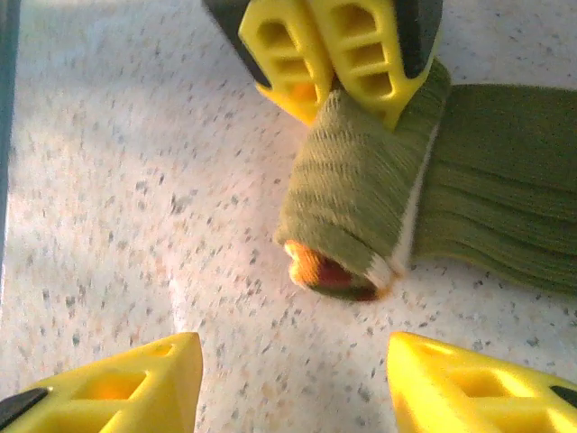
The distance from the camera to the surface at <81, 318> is 14.2 cm.
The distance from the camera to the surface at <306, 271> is 11.0 cm.
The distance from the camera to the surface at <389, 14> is 8.2 cm.
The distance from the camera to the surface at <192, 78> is 18.8 cm.
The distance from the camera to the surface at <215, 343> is 13.1 cm.
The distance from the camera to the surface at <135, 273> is 14.7 cm.
